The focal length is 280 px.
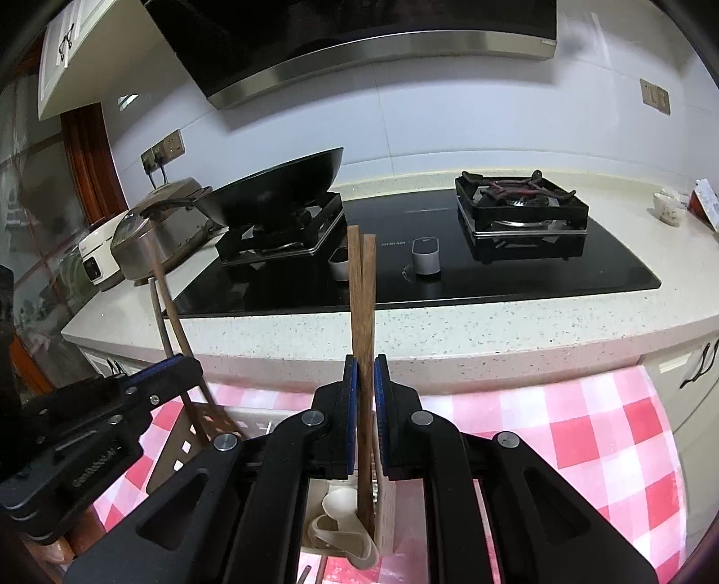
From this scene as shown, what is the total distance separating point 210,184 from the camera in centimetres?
79.9

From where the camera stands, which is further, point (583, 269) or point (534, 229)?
point (534, 229)

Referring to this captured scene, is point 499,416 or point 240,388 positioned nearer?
point 499,416

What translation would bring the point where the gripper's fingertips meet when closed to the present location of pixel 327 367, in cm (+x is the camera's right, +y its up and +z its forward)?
(-3.4, -3.3, 13.6)

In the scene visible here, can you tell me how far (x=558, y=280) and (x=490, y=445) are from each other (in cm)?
29.2

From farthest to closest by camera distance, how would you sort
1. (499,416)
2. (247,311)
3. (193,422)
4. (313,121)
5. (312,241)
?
1. (313,121)
2. (312,241)
3. (247,311)
4. (499,416)
5. (193,422)

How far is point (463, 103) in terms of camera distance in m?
0.55

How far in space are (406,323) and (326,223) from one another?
0.31 m

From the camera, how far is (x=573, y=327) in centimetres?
21.5

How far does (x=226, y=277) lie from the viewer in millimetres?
464

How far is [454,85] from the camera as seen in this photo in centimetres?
52.6

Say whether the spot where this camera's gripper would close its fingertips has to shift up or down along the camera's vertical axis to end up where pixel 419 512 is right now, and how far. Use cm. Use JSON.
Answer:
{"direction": "down", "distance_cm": 16.3}

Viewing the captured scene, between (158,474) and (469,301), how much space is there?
32.4 cm

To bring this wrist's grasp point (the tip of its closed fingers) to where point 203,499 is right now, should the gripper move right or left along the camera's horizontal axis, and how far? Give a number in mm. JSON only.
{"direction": "left", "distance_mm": 38}

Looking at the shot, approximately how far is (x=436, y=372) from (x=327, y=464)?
0.648 ft

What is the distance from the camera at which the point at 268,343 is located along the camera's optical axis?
0.971 feet

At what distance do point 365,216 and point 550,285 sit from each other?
38.9 centimetres

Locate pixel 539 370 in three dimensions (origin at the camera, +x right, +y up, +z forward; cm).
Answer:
(17.5, -7.2, 22.4)

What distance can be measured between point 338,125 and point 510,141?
47.1 cm

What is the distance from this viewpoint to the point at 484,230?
1.263ft

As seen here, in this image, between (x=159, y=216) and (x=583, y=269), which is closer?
(x=583, y=269)

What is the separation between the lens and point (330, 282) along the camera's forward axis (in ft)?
1.21

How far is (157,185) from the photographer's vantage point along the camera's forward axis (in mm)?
816

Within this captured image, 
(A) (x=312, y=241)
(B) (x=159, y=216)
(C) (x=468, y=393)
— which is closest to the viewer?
(C) (x=468, y=393)

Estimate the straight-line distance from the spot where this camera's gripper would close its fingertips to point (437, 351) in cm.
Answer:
13.0

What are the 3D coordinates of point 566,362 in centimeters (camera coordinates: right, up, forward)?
(20.3, -6.4, 21.3)

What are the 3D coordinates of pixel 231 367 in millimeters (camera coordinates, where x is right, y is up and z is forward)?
(-158, -85, 304)
